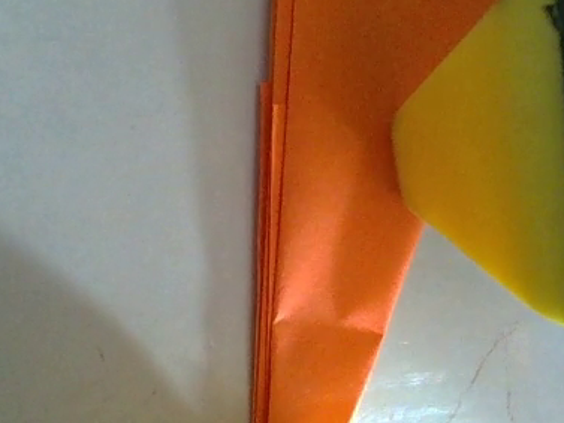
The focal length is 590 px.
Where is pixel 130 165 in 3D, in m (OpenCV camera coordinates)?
(-0.019, -0.006, 0.072)

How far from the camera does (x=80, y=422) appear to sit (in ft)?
0.234

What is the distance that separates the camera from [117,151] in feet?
0.233

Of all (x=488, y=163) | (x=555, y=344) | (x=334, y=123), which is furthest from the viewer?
(x=555, y=344)

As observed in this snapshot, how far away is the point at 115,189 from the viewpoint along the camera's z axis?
71 mm

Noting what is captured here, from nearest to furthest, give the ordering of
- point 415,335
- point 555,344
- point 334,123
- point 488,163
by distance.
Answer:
1. point 488,163
2. point 334,123
3. point 415,335
4. point 555,344

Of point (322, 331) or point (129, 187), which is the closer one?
point (129, 187)

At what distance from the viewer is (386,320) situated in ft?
0.351

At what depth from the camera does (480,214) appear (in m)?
0.069

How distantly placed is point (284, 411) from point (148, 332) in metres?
0.030

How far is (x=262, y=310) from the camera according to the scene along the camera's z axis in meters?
0.088

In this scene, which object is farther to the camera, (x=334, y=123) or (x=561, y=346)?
(x=561, y=346)

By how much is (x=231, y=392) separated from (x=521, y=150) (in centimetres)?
5.3

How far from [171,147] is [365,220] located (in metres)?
0.038

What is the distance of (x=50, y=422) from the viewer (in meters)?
0.069

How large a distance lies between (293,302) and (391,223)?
0.080 feet

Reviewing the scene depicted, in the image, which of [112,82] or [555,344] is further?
[555,344]

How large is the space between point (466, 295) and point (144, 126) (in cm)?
8.3

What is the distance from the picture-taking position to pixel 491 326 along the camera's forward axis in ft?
0.447

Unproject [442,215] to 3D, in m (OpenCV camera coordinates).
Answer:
(0.021, 0.001, 0.079)

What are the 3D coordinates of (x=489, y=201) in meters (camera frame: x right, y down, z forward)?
(0.023, -0.001, 0.067)

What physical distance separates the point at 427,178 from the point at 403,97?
2.5 centimetres

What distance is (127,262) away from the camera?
0.074 m
